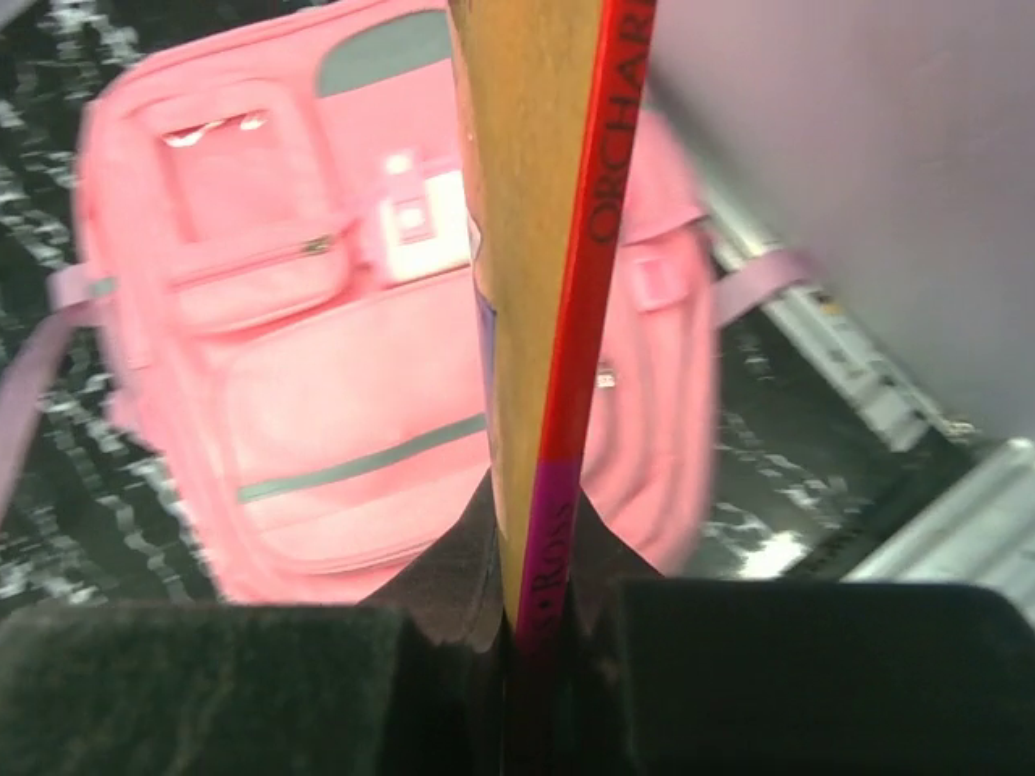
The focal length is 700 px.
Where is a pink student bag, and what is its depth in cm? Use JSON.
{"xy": [267, 282], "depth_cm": 41.7}
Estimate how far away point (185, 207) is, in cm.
42.6
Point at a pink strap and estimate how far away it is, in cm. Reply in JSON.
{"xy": [772, 270], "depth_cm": 47.0}
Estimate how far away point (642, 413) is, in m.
0.419
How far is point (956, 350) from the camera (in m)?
0.407
